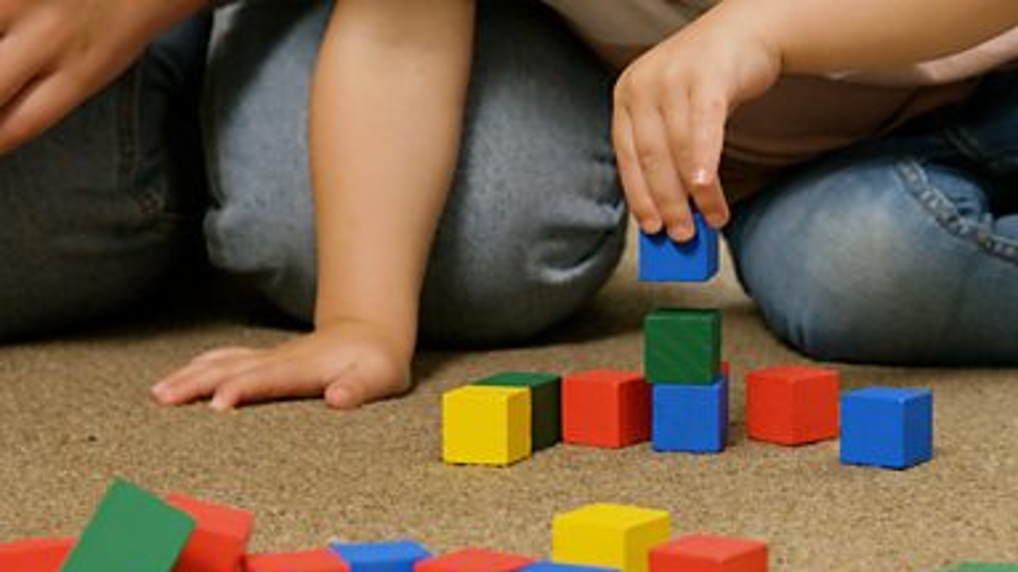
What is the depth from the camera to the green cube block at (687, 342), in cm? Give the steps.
Edge pixels: (643, 346), (721, 346)
Physical span across the line of sight ≈ 3.3 cm
Span in the image = 721 − 643 = 78 px
Focal length ≈ 3120 px
Distance from the camera = focal length × physical span / span in the image = 3120 × 3.3 / 78 = 132.0 cm
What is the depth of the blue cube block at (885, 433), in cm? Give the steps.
Edge pixels: (839, 428), (933, 428)
Physical span across the line of sight ≈ 3.9 cm
Span in the image = 933 − 839 = 94 px
Distance from the camera = focal length × physical span / span in the image = 3120 × 3.9 / 94 = 129.4 cm
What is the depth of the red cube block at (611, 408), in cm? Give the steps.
Edge pixels: (561, 408), (650, 408)
Physical span across the line of sight ≈ 3.9 cm
Span in the image = 650 − 561 = 89 px
Distance from the camera = focal length × physical span / span in the image = 3120 × 3.9 / 89 = 136.7 cm
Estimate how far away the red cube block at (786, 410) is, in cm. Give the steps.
Edge pixels: (745, 405), (839, 405)
Physical span across the line of sight ≈ 4.1 cm
Span in the image = 839 − 745 = 94 px
Distance from the camera = focal length × physical span / span in the image = 3120 × 4.1 / 94 = 136.1 cm
